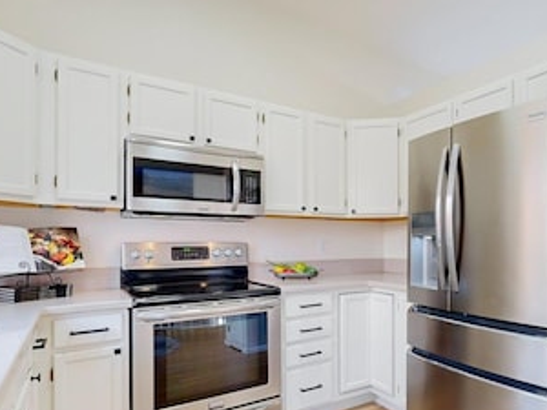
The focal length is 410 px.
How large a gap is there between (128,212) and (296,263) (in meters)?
1.24

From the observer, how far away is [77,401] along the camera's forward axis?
84.9 inches

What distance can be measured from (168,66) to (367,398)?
8.88ft

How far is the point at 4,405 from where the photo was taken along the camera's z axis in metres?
1.23

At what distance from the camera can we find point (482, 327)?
173 cm

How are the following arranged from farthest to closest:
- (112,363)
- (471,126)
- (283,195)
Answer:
1. (283,195)
2. (112,363)
3. (471,126)

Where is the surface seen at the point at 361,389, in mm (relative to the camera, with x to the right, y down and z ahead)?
(642, 1310, 2748)

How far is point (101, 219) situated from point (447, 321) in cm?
216

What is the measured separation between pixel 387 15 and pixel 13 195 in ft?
8.66

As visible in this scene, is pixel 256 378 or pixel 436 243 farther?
pixel 256 378

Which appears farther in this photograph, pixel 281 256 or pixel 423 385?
pixel 281 256

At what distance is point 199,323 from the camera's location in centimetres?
236

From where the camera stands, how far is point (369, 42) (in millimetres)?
3609

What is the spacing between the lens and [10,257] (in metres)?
2.42

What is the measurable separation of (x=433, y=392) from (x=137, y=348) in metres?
1.53

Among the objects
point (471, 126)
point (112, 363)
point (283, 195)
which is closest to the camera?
point (471, 126)

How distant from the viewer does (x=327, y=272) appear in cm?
346

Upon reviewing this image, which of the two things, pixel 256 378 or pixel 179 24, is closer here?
pixel 256 378

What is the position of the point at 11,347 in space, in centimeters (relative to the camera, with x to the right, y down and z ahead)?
(-73, 43, 144)

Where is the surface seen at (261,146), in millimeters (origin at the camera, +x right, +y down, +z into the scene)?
(-23, -389, 3004)

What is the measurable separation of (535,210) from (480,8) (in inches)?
78.9

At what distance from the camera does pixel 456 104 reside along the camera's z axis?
103 inches

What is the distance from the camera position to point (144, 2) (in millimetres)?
3108
